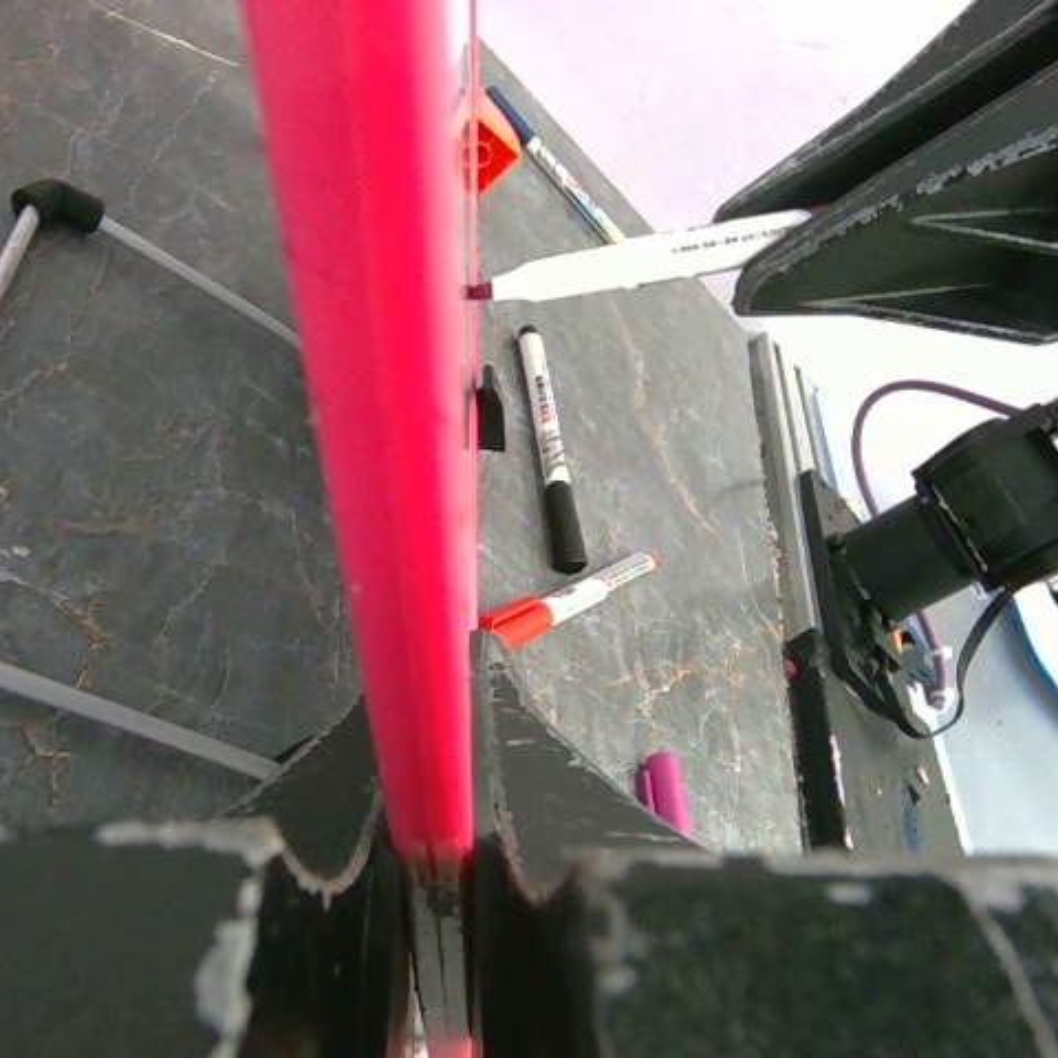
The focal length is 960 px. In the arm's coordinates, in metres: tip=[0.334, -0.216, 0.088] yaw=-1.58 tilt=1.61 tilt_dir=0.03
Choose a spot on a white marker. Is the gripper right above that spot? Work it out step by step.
White marker: pixel (677, 254)
Spot straight below the gripper: (181, 842)
Offset right in the image ≈ 0.027 m
Offset up in the image ≈ 0.088 m
Image right, in the arm's axes = (cos(yaw), sin(yaw)) = (cos(-1.58), sin(-1.58)) = (-0.009, -1.000)
Image up, in the arm's axes = (-sin(yaw), cos(yaw)) = (1.000, -0.009)
Move = offset right * image right + offset up * image up = 0.027 * (-0.009, -1.000) + 0.088 * (1.000, -0.009) = (0.088, -0.028) m
New position = tip + move = (0.334, -0.216) + (0.088, -0.028) = (0.422, -0.244) m
Distance to move = sqrt(0.088^2 + (-0.028)^2) = 0.092 m
Lined up (within 0.02 m)? 0.092 >= 0.02, so no
